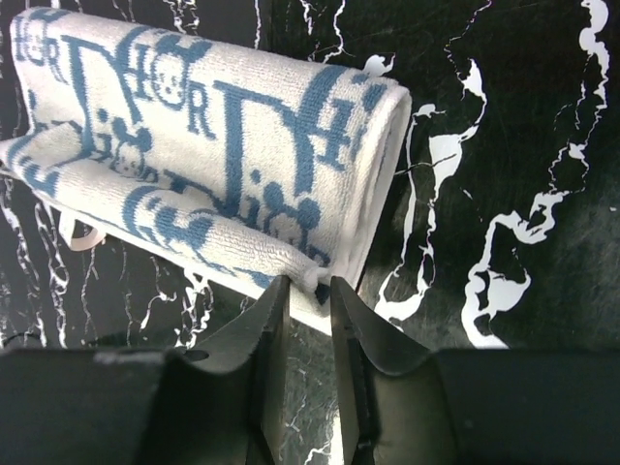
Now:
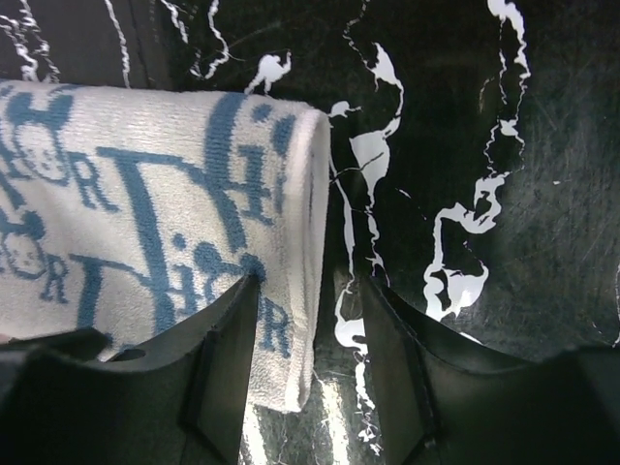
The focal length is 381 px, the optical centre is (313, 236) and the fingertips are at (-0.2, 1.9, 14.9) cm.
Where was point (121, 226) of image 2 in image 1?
[214, 152]
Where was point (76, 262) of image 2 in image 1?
[167, 176]
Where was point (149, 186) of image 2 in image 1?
[245, 122]
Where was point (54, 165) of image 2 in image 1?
[176, 90]
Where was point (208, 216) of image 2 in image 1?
[286, 158]
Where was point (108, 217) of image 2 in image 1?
[205, 143]
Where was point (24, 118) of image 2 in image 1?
[169, 50]
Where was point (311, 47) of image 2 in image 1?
[414, 54]
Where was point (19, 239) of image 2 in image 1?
[130, 149]
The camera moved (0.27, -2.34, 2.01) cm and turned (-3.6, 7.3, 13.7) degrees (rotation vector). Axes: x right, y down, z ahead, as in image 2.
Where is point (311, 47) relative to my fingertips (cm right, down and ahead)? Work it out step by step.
Same point in image 1: (414, 54)
Lens distortion: small
Without the rotation = (414, 54) rotated by (3.6, -7.3, -13.7) degrees = (317, 14)
Parallax in y = 14 - 47 = -33 px
Pixels from centre = 14 - 236 = -222 px
Depth = (focal length * move down - pixels from centre * move ahead) / parallax = (381 * (-2.34) - (-222) * 2.01) / (-33) = (-891.54 - (-446.22)) / (-33) = -445.32 / (-33) = 13.5 cm
Right of the camera = (x - centre x) * depth / focal length = (311 - 313) * 13.5 / 381 = -0.1 cm
Down from the camera = (y - centre y) * depth / focal length = (47 - 236) * 13.5 / 381 = -6.7 cm
From the fingertips = (right, down, depth) - fingertips = (-0.1, -6.7, 13.5) - (-0.2, 1.9, 14.9) = (0.1, -8.6, -1.4) cm
Between the fingers? no
